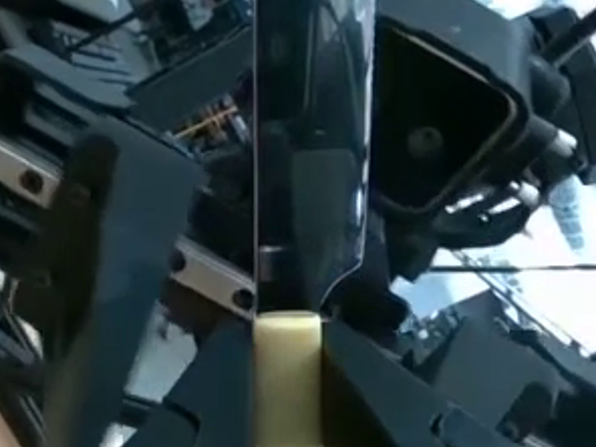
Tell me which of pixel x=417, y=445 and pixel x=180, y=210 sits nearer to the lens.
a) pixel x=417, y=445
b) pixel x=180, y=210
a
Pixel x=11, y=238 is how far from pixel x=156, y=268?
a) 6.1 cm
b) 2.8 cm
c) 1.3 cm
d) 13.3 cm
a
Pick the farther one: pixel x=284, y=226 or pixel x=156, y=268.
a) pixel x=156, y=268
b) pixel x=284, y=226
a
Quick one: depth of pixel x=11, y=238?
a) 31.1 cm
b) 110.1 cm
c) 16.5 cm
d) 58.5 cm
c
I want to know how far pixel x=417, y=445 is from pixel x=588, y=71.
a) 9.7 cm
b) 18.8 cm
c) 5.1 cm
b
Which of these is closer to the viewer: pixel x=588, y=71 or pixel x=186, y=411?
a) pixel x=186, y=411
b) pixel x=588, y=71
a
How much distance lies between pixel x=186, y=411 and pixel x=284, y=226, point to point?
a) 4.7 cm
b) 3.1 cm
b
